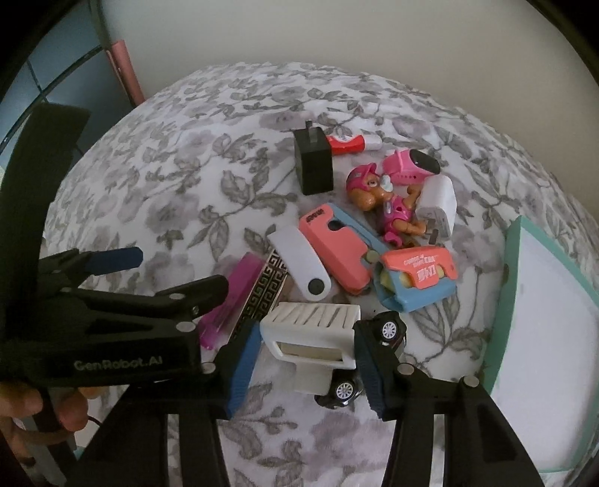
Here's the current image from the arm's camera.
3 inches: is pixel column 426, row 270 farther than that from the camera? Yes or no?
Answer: yes
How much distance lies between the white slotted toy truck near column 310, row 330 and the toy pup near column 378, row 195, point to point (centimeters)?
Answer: ~12.4 centimeters
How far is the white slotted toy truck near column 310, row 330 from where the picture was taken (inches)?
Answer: ~4.4 inches
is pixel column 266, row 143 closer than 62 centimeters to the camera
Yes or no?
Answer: yes
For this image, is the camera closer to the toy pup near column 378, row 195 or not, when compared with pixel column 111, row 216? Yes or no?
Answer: yes
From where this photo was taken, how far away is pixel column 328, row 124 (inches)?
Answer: ~10.4 inches
